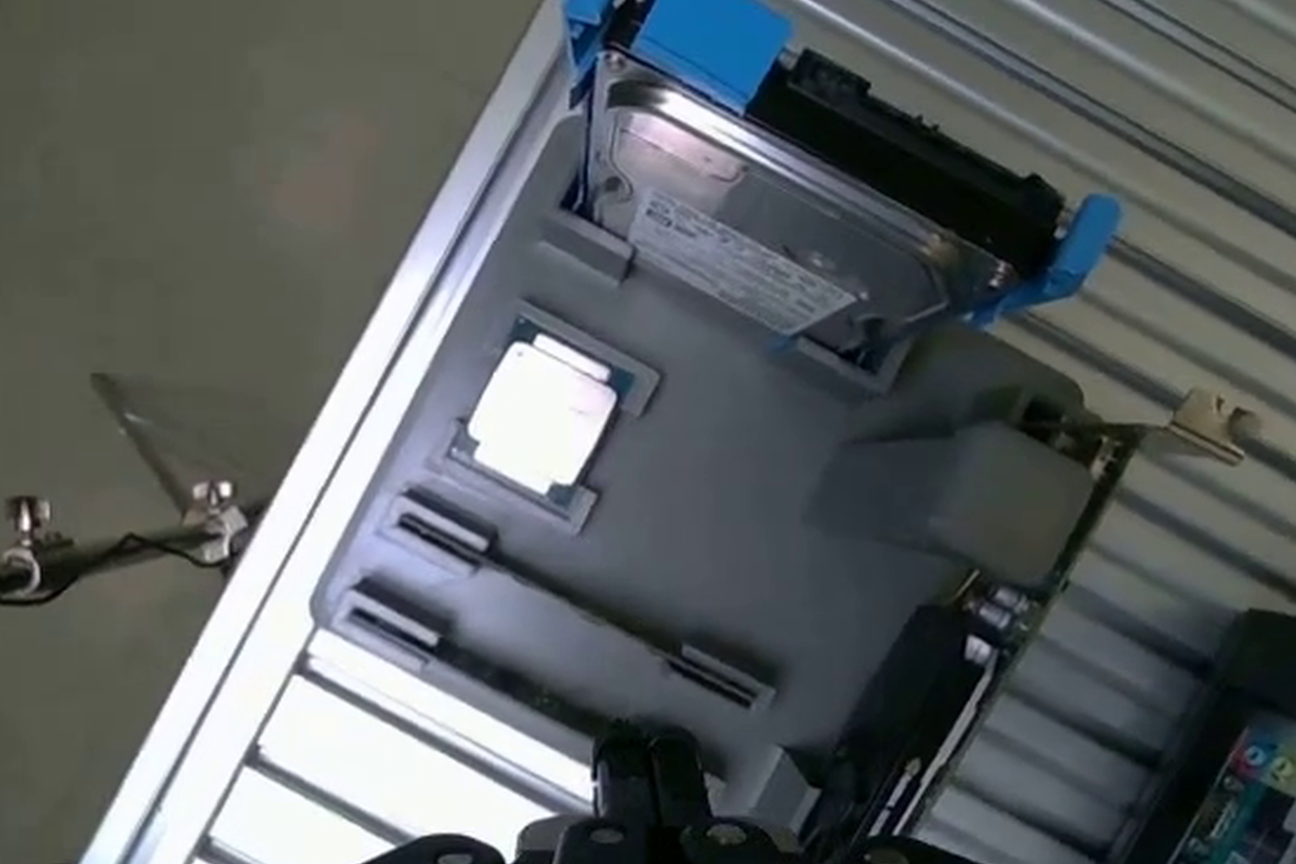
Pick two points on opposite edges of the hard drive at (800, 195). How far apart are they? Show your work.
True span ~ 9.8 cm
Opposite edges: (594, 89), (994, 296)
Span in the image = sqrt((994 - 594)**2 + (296 - 89)**2) = 450 px
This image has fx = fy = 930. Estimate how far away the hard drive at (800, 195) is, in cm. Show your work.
Depth = focal length * true span / span in the image = 930 * 9.8 / 450 = 20.3 cm
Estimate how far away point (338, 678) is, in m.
0.347
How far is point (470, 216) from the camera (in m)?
0.340
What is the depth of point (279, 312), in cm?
122.0
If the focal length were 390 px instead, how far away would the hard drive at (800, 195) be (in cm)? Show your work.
Depth = focal length * true span / span in the image = 390 * 9.8 / 450 = 8.5 cm
